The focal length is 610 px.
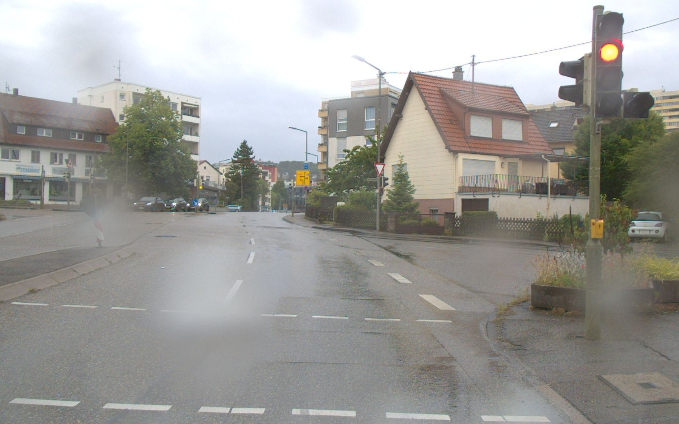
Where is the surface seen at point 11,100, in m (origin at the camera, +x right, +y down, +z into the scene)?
(-40.00, -12.99, 74.96)

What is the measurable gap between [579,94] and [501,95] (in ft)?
112

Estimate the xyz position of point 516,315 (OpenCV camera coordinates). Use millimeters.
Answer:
(2373, 1326, 8164)

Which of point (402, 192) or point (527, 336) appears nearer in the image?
point (527, 336)

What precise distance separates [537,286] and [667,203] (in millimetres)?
26455

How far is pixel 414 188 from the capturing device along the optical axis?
122ft

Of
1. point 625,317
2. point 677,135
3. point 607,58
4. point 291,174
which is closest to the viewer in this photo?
point 607,58

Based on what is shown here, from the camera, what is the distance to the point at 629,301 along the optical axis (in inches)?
308

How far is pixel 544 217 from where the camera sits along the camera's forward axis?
2791cm

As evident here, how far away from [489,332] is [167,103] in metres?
72.9

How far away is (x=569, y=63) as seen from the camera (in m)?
6.86

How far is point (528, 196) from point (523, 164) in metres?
4.62

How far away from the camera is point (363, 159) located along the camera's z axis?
43.1 meters

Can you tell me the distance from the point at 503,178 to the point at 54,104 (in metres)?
64.3

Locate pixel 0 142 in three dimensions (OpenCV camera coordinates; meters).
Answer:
(-38.41, -7.50, 69.58)

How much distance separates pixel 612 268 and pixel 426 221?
24.8 meters

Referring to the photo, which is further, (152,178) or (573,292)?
(152,178)

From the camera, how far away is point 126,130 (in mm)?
73298

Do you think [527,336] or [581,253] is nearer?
[527,336]

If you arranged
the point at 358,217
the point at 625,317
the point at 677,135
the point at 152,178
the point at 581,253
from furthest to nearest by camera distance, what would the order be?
1. the point at 152,178
2. the point at 358,217
3. the point at 677,135
4. the point at 581,253
5. the point at 625,317

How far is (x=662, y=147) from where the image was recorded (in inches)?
1251

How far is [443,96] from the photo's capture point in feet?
120

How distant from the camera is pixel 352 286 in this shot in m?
11.4
